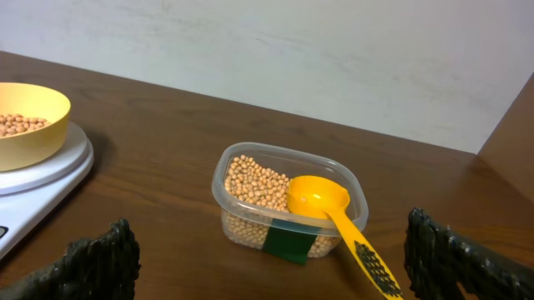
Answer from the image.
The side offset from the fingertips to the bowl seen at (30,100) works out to 269 millimeters left.
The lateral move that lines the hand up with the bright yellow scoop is 57 millimeters right.
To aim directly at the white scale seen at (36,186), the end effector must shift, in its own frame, down.
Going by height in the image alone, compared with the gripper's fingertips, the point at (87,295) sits lower.
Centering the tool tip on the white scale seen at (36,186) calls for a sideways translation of 225 millimeters left.
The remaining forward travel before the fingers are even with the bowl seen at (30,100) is 227 millimeters.
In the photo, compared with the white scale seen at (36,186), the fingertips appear lower.
